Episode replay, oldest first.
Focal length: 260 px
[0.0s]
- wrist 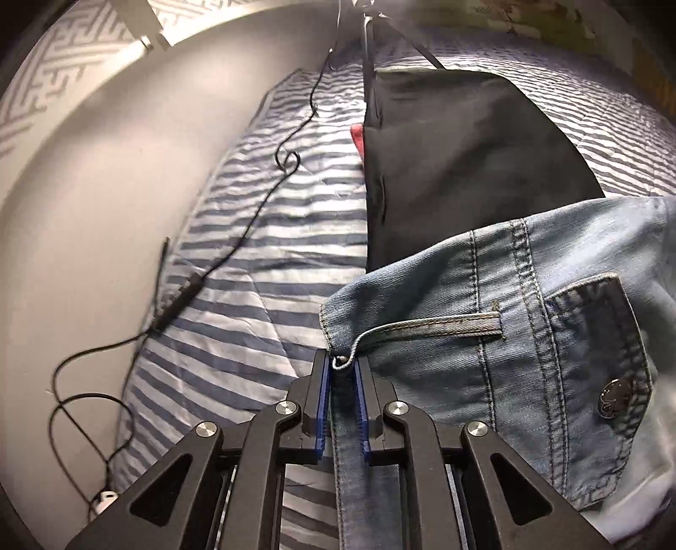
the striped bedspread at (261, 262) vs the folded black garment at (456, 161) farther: striped bedspread
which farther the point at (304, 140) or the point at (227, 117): point at (227, 117)
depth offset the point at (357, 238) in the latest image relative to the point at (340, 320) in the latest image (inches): 2.6
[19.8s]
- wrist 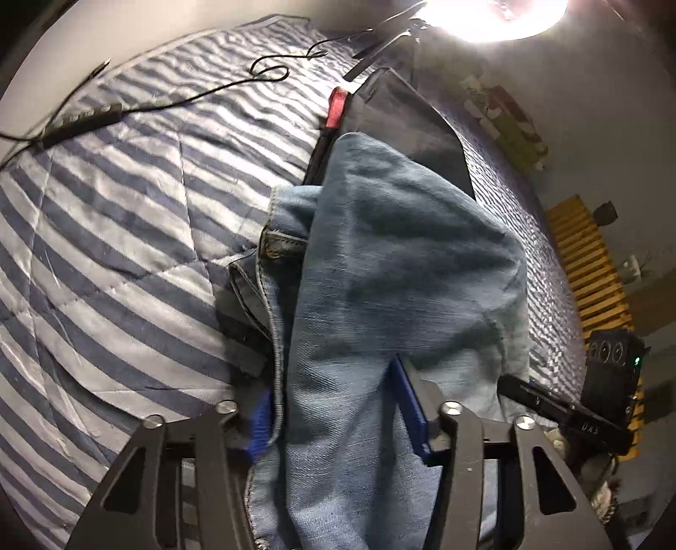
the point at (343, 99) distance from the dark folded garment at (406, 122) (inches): 2.7
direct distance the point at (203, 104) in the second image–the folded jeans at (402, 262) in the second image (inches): 8.0
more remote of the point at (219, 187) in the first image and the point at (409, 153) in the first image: point at (219, 187) in the first image
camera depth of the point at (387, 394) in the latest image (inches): 4.4
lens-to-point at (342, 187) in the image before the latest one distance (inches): 8.8
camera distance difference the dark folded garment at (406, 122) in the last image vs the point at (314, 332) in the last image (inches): 4.9
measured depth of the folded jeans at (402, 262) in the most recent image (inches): 4.8
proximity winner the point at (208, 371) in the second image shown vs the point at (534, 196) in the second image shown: point at (208, 371) in the second image shown
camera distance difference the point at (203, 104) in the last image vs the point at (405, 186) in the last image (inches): 1.2
